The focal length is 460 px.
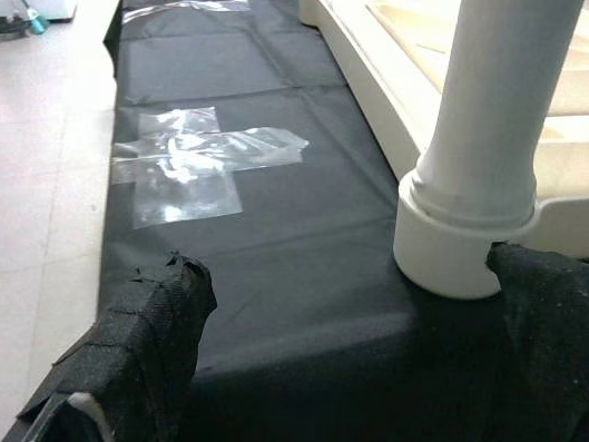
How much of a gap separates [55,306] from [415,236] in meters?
1.134

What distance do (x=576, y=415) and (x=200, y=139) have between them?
28.2 centimetres

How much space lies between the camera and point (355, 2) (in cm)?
48.8

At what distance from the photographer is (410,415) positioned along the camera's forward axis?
17.8 centimetres

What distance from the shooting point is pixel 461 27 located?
146 mm

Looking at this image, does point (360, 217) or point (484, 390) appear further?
point (360, 217)

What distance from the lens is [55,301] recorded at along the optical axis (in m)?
1.130

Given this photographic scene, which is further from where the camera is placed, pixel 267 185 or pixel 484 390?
pixel 267 185

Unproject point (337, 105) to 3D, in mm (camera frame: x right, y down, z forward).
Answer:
(35, -92, 363)

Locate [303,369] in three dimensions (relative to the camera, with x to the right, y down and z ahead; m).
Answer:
(0.004, 0.053, 0.163)

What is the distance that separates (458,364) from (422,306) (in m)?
0.026

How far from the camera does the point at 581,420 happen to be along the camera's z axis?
2.68 inches

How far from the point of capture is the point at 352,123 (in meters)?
0.335

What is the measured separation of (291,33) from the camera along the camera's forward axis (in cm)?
52.8

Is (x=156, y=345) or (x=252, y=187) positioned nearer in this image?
(x=156, y=345)

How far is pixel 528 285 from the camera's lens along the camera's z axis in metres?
0.085

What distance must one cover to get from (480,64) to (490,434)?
15.7cm
